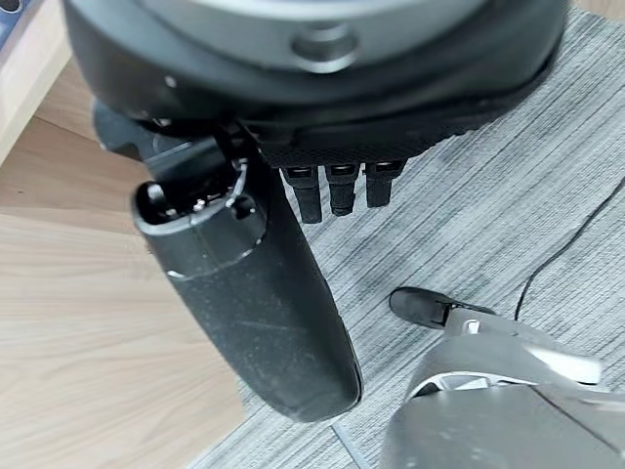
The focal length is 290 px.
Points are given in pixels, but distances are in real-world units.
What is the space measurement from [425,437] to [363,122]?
5.23 inches

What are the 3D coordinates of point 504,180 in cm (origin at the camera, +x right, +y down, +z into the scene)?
(35.4, -11.8, 54.4)

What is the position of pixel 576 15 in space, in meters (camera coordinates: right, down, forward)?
(0.485, -0.419, 0.527)

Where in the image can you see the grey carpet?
[468,224]

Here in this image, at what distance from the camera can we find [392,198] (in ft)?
2.011

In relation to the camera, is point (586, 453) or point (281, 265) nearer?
point (281, 265)

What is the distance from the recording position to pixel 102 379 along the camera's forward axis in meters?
0.428

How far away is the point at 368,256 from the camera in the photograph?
620 mm

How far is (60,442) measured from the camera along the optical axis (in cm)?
35.4

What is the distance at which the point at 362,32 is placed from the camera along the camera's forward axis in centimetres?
4.2

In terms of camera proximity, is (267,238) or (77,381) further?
(77,381)

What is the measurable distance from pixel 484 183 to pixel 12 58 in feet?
2.423

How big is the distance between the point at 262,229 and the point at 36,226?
55.6 cm

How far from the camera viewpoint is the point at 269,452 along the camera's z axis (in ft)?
2.140

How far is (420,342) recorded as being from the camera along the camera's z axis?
22.39 inches

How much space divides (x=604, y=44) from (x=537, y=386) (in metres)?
0.692

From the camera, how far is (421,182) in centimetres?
59.6

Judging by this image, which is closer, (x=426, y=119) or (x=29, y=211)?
(x=426, y=119)
